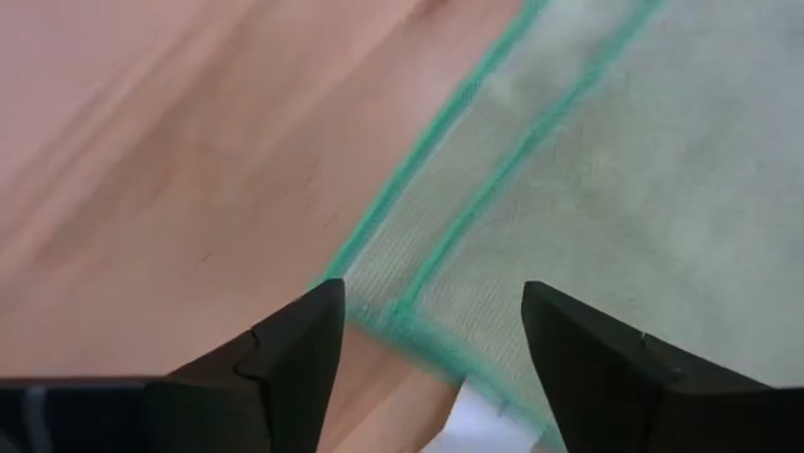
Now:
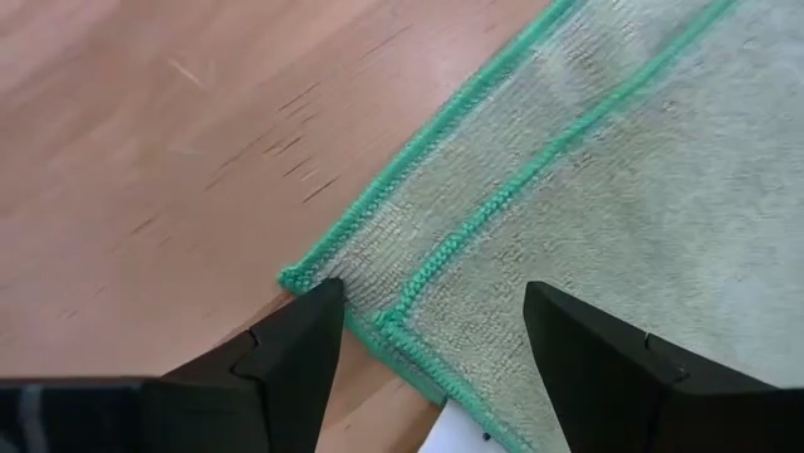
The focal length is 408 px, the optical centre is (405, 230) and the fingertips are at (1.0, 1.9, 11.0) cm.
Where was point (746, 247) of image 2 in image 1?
[709, 218]
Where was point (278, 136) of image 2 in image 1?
[295, 179]
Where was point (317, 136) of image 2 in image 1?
[323, 174]
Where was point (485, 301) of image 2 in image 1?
[482, 285]
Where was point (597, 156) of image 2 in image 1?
[552, 158]
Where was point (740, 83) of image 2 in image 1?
[666, 78]
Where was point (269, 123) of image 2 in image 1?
[286, 172]
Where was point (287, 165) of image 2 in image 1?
[304, 202]
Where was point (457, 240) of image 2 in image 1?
[446, 245]
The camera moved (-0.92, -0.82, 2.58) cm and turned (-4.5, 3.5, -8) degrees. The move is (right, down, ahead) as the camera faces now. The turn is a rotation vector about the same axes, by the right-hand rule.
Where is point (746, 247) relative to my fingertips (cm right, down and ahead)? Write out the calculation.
In image 1: (709, 218)
Lens distortion: small
Without the rotation = (709, 218) rotated by (4.5, -3.5, 8) degrees = (673, 226)
Shift in x = 673 - 746 = -73 px
Pixels from centre = 673 - 405 = 268 px
Depth = (focal length * move right - pixels from centre * move ahead) / shift = (408 * (-0.92) - 268 * 2.58) / (-73) = (-375.36 - 691.44) / (-73) = -1066.8 / (-73) = 14.6 cm
Right of the camera ≈ 12.4 cm
Down from the camera ≈ 0.6 cm
Offset = (right, down, depth) - fingertips = (12.4, 0.6, 14.6) - (1.0, 1.9, 11.0) = (11.4, -1.3, 3.6) cm
Is that point where the fingertips would close? no
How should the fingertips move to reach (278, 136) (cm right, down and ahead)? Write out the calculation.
In image 1: (295, 179)
Lens distortion: small
Without the rotation = (295, 179) rotated by (4.5, -3.5, 8) degrees = (277, 128)
Shift in y = 128 - 136 = -8 px, too small to triangulate
Depth ≈ 9.6 cm
Right of the camera = (x - centre x) * depth / focal length = (278 - 405) * 9.6 / 408 = -3.0 cm
Down from the camera = (y - centre y) * depth / focal length = (136 - 230) * 9.6 / 408 = -2.2 cm
Offset = (right, down, depth) - fingertips = (-3.0, -2.2, 9.6) - (1.0, 1.9, 11.0) = (-4.0, -4.1, -1.4) cm
Is that point where the fingertips would close? no
